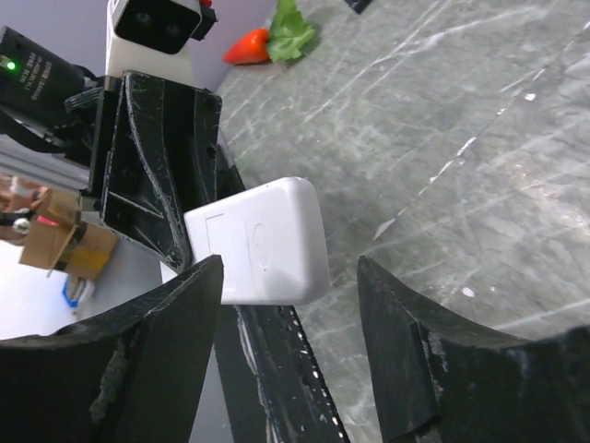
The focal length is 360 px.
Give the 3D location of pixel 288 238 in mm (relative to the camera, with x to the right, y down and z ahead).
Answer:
(-6, 8, 149)

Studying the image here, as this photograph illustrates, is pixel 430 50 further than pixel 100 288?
No

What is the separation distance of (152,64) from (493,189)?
242mm

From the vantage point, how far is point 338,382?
0.283 meters

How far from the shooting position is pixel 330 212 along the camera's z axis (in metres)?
0.354

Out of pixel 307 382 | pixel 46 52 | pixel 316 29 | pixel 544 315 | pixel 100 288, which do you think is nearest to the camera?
pixel 544 315

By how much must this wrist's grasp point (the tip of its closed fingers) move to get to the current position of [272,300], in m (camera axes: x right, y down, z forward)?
(-0.007, 0.016, 0.008)

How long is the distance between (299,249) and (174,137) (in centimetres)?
13.3

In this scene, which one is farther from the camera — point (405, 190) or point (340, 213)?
point (340, 213)

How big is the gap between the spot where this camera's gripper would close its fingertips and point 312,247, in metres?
0.012

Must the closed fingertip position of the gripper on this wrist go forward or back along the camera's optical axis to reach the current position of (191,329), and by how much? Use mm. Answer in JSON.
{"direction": "back", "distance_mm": 43}

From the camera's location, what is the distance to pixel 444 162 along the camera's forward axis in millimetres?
282

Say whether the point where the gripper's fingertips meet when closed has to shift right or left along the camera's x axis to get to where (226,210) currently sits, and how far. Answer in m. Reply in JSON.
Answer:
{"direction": "left", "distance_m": 0.031}

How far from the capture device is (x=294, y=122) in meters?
0.455

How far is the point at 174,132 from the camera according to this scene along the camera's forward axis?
0.230 meters

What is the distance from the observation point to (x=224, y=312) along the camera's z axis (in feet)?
1.363

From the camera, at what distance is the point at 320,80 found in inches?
17.50

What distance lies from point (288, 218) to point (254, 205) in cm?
2.1

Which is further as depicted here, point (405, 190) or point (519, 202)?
point (405, 190)

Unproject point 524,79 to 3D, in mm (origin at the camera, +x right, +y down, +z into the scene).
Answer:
(160, -101, 259)

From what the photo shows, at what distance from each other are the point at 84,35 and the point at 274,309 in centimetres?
56.2

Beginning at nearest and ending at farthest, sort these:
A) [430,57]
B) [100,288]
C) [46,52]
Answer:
[46,52] < [430,57] < [100,288]

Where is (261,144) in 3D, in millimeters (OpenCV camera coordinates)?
(-55, -102, 495)

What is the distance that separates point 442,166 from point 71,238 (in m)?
0.720

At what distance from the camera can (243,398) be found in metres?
0.346

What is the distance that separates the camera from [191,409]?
108 mm

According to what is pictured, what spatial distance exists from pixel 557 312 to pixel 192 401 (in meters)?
0.197
